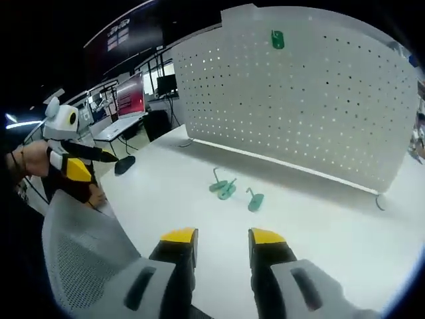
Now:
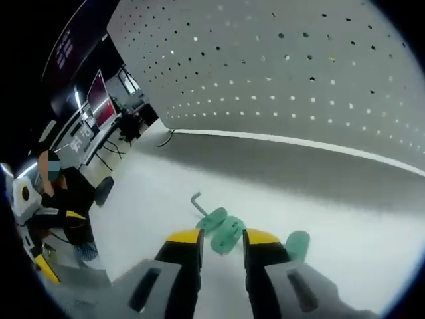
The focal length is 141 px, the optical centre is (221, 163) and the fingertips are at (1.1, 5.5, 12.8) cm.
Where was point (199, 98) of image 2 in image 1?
[221, 125]
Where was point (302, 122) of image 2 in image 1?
[285, 152]
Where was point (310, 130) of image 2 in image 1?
[290, 157]
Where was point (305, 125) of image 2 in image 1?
[288, 154]
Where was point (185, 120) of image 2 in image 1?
[206, 135]
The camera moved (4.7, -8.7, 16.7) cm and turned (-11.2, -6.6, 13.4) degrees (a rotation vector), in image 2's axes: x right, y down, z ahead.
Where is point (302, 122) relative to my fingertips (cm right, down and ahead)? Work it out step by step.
Match in image 1: (285, 152)
Lens distortion: too large to triangulate
Estimated depth ≈ 15.7 cm
Right of the camera ≈ 10.6 cm
Down from the camera ≈ -5.3 cm
From the fingertips = (right, down, depth) - fingertips = (10.6, -5.3, 15.7) - (1.1, 5.5, 12.8) = (9.5, -10.8, 2.9) cm
Would the fingertips close on that exact spot? no
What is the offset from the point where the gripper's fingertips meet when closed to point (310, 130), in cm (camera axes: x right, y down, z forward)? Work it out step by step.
Match in image 1: (290, 157)
Lens distortion: too large to triangulate
Estimated depth ≈ 15.8 cm
Right of the camera ≈ 12.0 cm
Down from the camera ≈ -4.4 cm
From the fingertips = (right, down, depth) - fingertips = (12.0, -4.4, 15.8) - (1.1, 5.5, 12.8) = (10.9, -9.9, 3.0) cm
Would the fingertips close on that exact spot? no
